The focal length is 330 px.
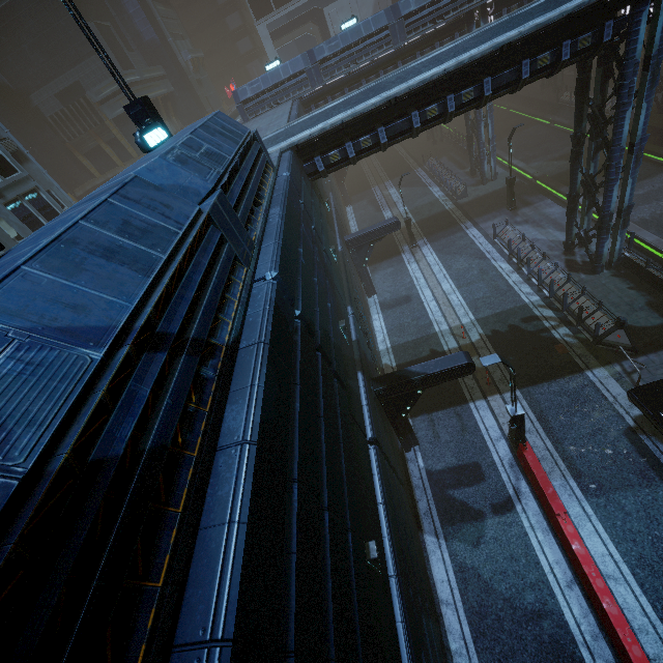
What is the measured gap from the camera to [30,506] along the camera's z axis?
1.84 meters

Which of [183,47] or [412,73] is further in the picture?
[183,47]

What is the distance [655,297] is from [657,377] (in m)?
4.79

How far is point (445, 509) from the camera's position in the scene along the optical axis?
508 inches

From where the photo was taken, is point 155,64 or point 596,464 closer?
point 596,464

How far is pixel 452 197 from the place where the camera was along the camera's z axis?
29953 millimetres

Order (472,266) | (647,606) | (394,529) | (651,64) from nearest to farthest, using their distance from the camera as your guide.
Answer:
(394,529)
(647,606)
(651,64)
(472,266)

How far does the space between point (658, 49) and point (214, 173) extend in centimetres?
1637

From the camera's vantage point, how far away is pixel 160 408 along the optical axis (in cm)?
297

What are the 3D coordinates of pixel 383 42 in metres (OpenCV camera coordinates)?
(3.50, -19.32, 22.20)

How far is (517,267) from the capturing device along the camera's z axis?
67.6 feet

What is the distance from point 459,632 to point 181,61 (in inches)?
2076

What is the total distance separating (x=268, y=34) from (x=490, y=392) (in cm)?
4895

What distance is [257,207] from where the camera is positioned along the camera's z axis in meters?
7.75

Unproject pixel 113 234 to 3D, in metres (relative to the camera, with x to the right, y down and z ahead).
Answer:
(-2.40, -1.06, 3.64)

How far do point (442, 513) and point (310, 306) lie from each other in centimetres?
1055

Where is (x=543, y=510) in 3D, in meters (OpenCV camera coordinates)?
(7.51, 6.33, 11.75)

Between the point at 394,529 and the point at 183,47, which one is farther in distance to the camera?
the point at 183,47

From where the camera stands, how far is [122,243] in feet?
11.9

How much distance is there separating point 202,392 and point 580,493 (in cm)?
1391

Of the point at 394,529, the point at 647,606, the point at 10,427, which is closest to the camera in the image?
the point at 10,427

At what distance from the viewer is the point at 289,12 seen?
130 feet

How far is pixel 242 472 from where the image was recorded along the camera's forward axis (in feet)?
10.2
